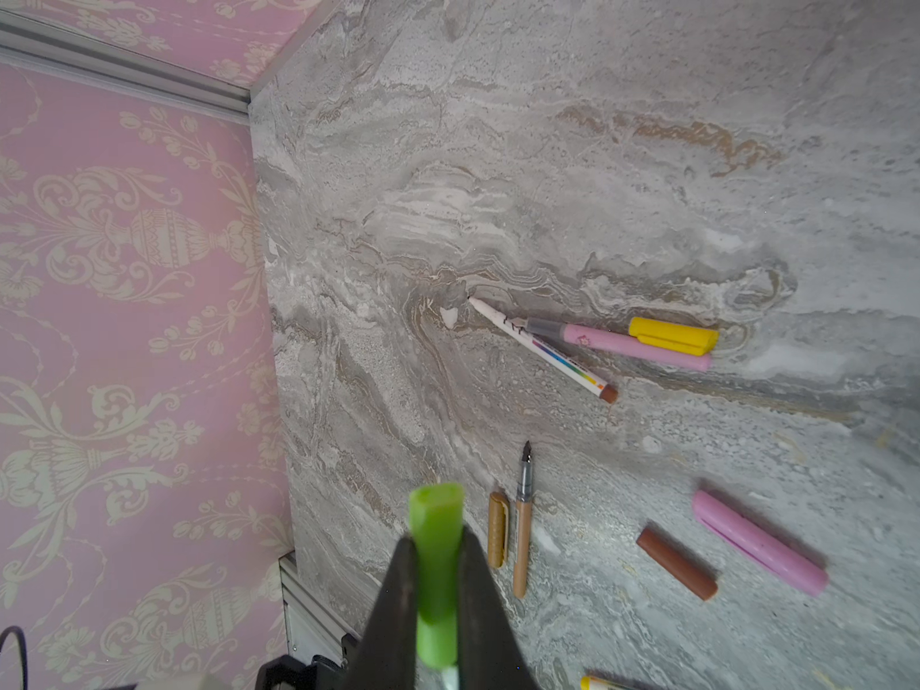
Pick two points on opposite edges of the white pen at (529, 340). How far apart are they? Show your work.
Real size ≈ 12.8 cm
Opposite edges: (468, 300), (616, 398)
Size in pixels = √((616 − 468)² + (398 − 300)²) = 178 px
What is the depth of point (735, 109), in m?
0.193
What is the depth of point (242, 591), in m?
0.647
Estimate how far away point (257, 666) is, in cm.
66.6
